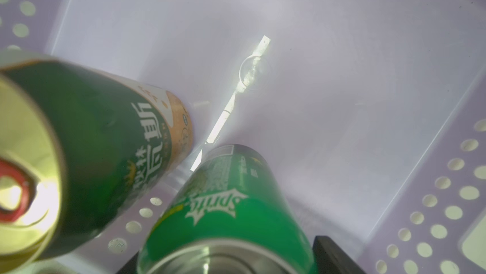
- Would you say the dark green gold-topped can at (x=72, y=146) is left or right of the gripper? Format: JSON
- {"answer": "left"}
